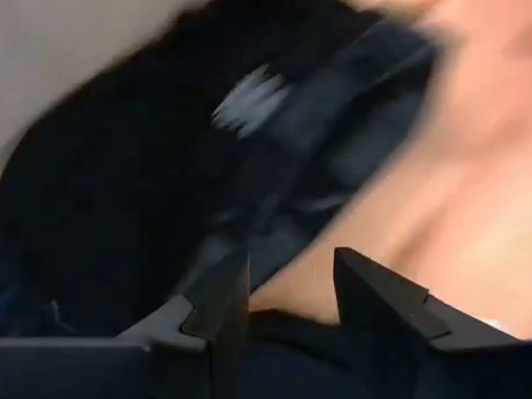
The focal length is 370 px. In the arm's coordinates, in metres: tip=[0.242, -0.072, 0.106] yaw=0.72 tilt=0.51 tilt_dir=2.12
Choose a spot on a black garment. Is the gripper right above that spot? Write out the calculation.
Black garment: pixel (136, 191)
Spot straight below the gripper: (263, 261)
Offset right in the image ≈ -0.076 m
Offset up in the image ≈ 0.042 m
Image right, in the arm's axes = (cos(yaw), sin(yaw)) = (cos(0.72), sin(0.72)) = (0.752, 0.659)
Image up, in the arm's axes = (-sin(yaw), cos(yaw)) = (-0.659, 0.752)
Move = offset right * image right + offset up * image up = -0.076 * (0.752, 0.659) + 0.042 * (-0.659, 0.752) = (-0.085, -0.019) m
Goal = tip + move = (0.242, -0.072) + (-0.085, -0.019) = (0.157, -0.091) m
Length of the move = sqrt((-0.085)^2 + (-0.019)^2) = 0.087 m
Lined up (within 0.02 m)? 0.087 >= 0.02, so no
